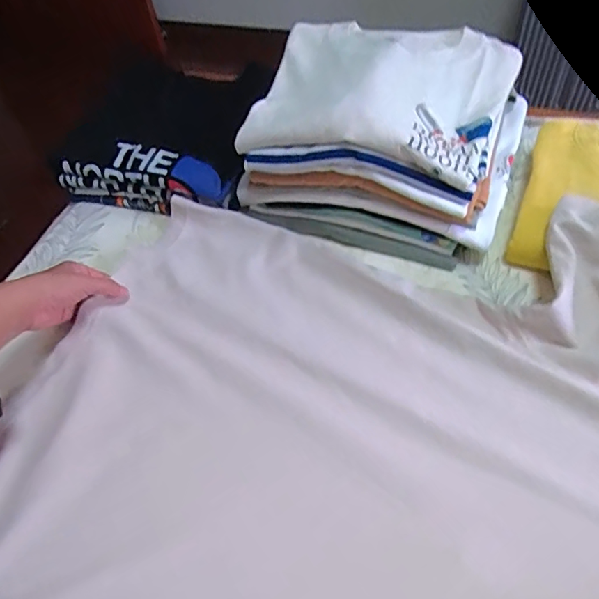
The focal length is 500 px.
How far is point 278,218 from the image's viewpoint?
662 millimetres

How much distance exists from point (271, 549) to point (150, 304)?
0.300m

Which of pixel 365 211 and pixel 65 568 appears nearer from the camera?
pixel 65 568

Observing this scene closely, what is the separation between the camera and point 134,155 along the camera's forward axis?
69.6cm

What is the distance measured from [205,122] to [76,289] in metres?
0.633

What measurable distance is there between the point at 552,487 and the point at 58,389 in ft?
1.608

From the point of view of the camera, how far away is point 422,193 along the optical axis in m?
0.550

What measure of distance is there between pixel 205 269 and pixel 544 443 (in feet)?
1.371

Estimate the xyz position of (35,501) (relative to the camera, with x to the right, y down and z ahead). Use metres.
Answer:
(-0.248, 0.189, 0.473)

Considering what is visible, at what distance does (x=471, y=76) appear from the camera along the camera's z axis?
0.615m

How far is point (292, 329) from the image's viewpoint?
1.817 ft

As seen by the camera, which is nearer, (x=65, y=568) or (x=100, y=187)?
(x=65, y=568)

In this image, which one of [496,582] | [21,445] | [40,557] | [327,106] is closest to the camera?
[496,582]

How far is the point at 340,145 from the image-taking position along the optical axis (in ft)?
1.772

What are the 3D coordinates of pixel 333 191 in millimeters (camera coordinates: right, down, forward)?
(41, -127, 596)

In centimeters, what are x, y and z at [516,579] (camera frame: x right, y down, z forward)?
(17.2, 22.2, 40.0)

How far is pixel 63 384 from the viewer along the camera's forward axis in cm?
53.8

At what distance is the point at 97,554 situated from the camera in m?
0.445

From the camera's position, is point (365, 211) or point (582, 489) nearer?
point (582, 489)

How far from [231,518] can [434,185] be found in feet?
1.281

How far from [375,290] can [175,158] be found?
34.0 cm

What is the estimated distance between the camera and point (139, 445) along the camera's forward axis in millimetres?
496

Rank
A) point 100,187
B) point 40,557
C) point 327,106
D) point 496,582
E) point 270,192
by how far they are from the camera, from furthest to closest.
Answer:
point 100,187 → point 270,192 → point 327,106 → point 40,557 → point 496,582
